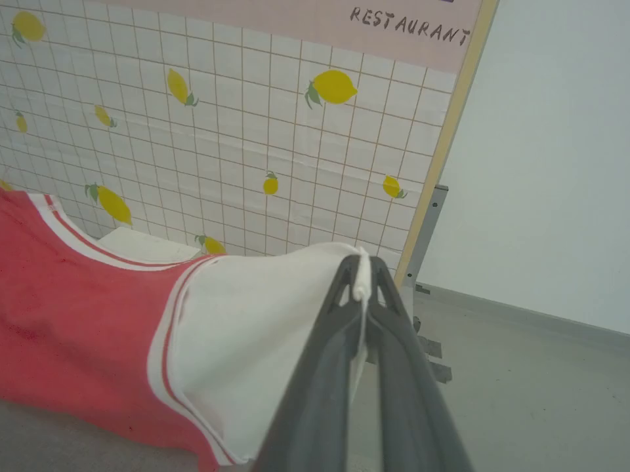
Q: Locate a plain pale wall and estimate the distance from the camera (m). Don't guess: give 'None' if it isn't shown.
A: (x=621, y=163), 0.590 meters
Q: Where in the image can you see the grey floor? Don't guess: give 'None' if it isn't shown.
A: (x=556, y=407)
Q: What is the distance between the camera and the point at (x=506, y=232)? Tell me briefly.
A: The camera is 0.741 meters from the point at (x=506, y=232).
Q: From the viewpoint of this shot, is the point at (x=590, y=69) under 0.3 meters away? Write 1 for yes and 0 for no.
A: 0
